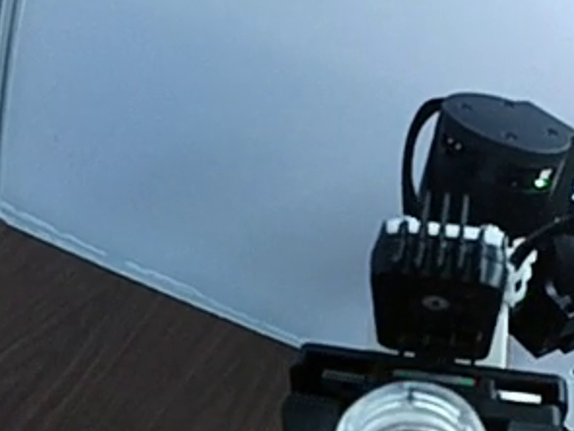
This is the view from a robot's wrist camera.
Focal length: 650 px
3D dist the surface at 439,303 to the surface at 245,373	55.3 centimetres.
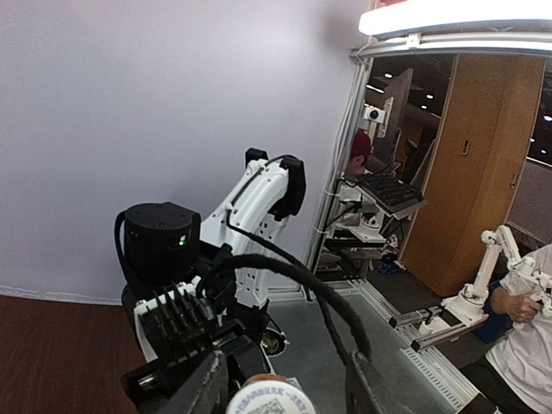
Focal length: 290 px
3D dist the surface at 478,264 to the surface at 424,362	243.6 centimetres.
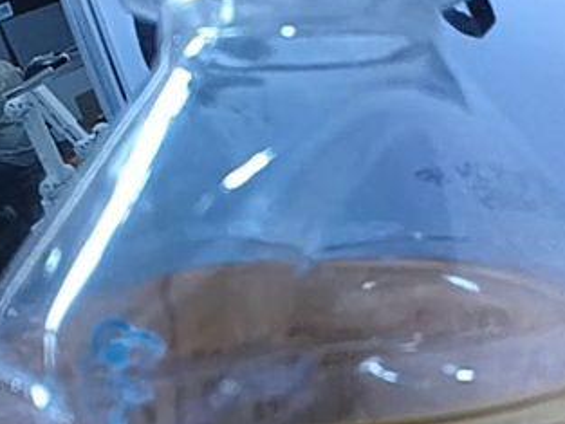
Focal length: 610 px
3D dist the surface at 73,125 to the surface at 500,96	97.5 centimetres.
